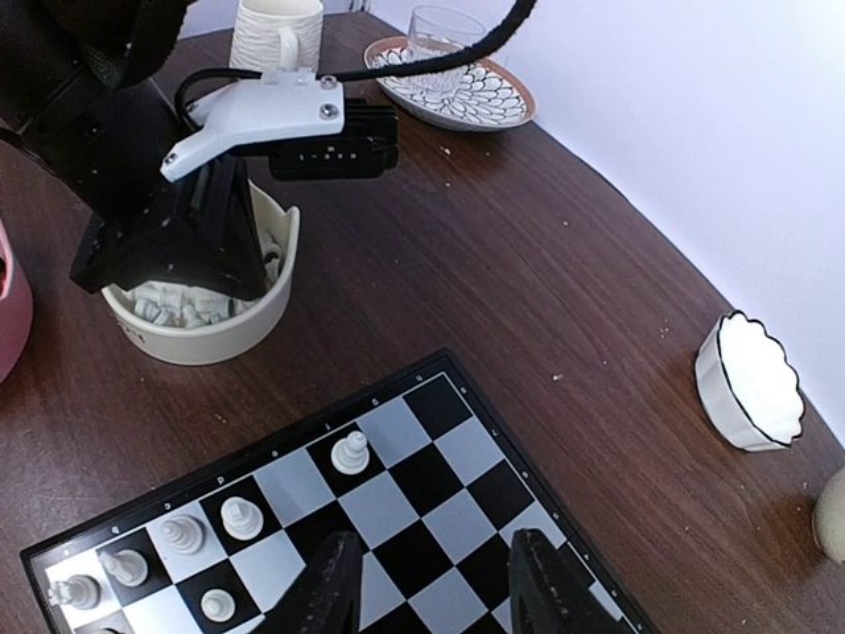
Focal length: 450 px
fingertip offset to the mug at x=277, y=32: Left: 15.0 cm, up: 19.4 cm and forward: 37.7 cm
the scalloped white bowl at x=746, y=379 fingertip range: 42.4 cm
distance, fingertips to the board at x=441, y=498: 14.1 cm
